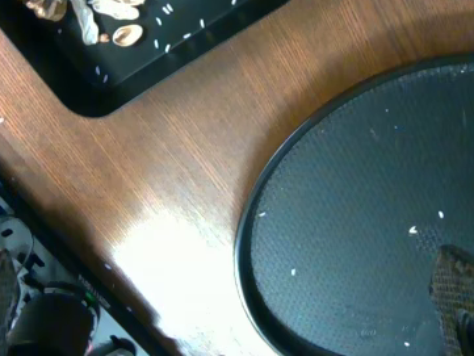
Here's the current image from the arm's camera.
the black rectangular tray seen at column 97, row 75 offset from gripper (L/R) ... 10.2 cm left
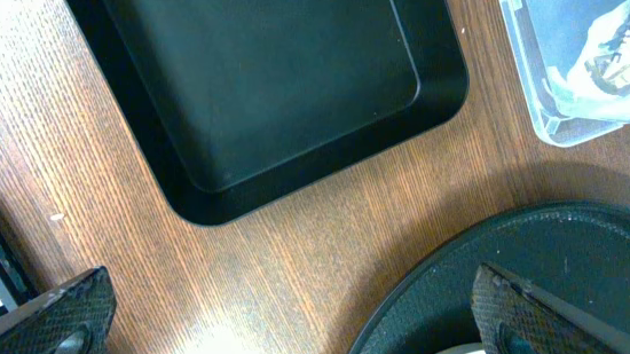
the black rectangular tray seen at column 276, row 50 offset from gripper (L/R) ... 1.3 cm left
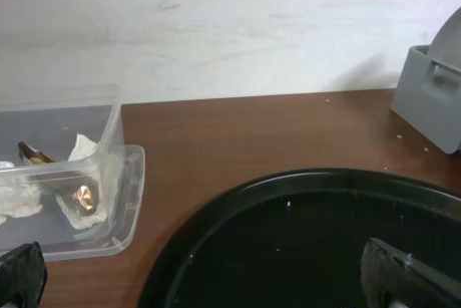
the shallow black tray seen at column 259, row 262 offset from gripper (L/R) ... 4.8 cm right
